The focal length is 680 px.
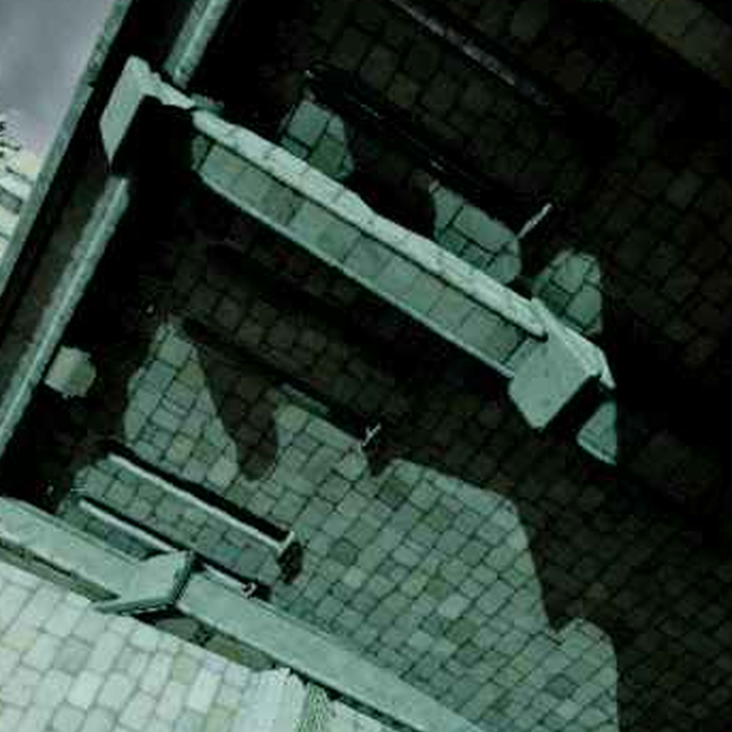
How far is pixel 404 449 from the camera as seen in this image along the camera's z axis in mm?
8045

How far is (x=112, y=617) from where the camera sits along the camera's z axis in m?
9.18

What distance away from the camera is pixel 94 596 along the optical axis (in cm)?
917

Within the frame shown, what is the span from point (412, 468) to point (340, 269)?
278cm

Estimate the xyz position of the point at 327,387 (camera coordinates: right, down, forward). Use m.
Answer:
(-0.38, 0.17, 7.77)

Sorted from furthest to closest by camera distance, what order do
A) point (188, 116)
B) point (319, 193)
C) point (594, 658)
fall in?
point (594, 658), point (319, 193), point (188, 116)

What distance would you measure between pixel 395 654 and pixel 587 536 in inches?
124

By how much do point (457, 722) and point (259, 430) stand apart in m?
4.87

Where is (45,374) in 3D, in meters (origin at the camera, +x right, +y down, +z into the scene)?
(-3.41, 0.00, 8.02)

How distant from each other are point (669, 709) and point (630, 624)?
144 cm

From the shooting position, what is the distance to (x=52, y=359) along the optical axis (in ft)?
25.9

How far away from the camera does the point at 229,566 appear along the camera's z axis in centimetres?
945

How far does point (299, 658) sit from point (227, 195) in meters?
5.96

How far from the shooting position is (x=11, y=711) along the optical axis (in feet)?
26.6

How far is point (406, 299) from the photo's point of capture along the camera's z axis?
652 centimetres

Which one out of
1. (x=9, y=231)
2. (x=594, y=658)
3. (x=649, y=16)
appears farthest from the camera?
(x=9, y=231)

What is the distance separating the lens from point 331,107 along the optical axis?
20.0 feet

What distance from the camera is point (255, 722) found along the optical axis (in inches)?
349

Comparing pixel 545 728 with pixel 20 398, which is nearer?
pixel 20 398

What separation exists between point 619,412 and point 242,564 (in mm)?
5293

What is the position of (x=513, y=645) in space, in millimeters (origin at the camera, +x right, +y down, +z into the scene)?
(1904, 3377, 9124)

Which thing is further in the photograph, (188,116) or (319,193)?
(319,193)

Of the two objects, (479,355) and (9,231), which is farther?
(9,231)
